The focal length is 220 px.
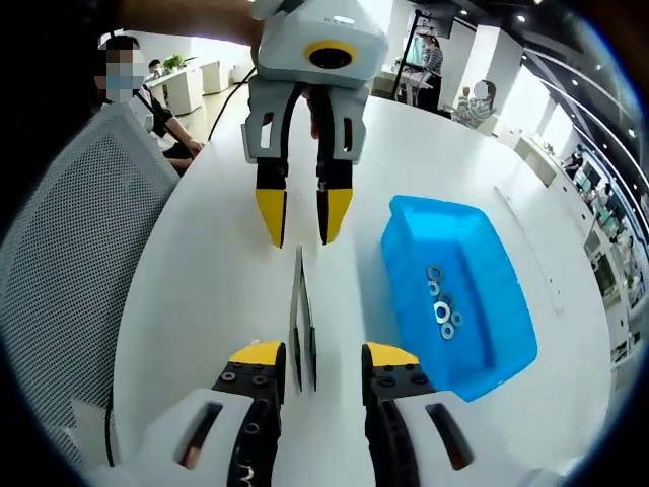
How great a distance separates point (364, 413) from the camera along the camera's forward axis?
118mm

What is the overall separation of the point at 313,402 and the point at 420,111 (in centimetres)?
80.8

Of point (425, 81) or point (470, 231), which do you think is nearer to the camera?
point (470, 231)

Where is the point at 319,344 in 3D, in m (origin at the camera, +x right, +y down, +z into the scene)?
(-0.004, 0.071, 0.147)

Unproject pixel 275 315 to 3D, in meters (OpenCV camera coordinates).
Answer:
(-0.039, 0.051, 0.156)

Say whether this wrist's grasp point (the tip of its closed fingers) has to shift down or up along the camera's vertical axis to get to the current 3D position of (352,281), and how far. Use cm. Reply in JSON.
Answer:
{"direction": "up", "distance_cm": 3.3}

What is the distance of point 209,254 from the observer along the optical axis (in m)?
0.178

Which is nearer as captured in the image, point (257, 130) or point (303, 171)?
point (257, 130)

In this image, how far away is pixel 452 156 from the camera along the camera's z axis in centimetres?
37.9

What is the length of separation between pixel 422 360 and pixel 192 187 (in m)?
0.300

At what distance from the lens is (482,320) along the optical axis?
0.540 ft

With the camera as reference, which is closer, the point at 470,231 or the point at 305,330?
the point at 305,330

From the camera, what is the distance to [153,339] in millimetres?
123

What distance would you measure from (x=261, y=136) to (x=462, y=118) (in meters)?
2.174

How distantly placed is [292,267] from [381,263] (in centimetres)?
8.2

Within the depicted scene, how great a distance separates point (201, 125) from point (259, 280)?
8.857 feet

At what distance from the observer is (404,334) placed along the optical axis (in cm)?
14.7

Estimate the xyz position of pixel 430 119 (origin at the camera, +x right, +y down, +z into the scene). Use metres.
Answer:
(0.337, -0.415, 0.538)

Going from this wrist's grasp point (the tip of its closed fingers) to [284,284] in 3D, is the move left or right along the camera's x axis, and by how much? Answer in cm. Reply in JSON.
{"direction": "left", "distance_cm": 3.8}

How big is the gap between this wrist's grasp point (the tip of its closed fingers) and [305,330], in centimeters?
3.3

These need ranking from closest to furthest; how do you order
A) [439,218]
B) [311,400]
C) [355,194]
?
[311,400], [439,218], [355,194]

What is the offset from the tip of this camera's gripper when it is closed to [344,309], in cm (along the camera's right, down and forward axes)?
(1.1, -1.3, 4.0)

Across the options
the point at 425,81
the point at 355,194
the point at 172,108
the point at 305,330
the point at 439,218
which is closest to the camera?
the point at 305,330

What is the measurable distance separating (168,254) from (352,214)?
197 mm

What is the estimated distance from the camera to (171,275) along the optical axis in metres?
0.160

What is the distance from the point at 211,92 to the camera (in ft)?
8.836

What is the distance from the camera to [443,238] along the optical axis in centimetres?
21.4
